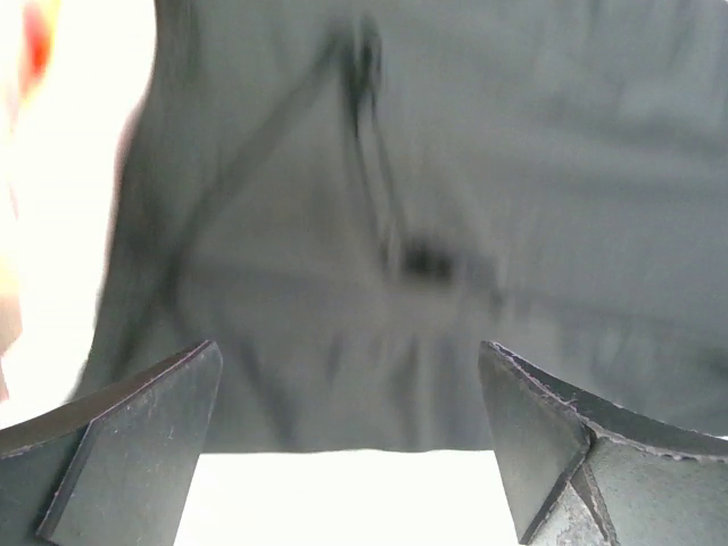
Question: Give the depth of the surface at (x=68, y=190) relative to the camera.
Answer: Roughly 17.2 centimetres

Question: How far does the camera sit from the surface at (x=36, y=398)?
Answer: Roughly 18.4 centimetres

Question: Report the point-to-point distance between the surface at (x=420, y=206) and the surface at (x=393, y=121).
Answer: Roughly 4.5 centimetres

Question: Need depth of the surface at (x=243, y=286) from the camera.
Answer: Roughly 20.6 centimetres

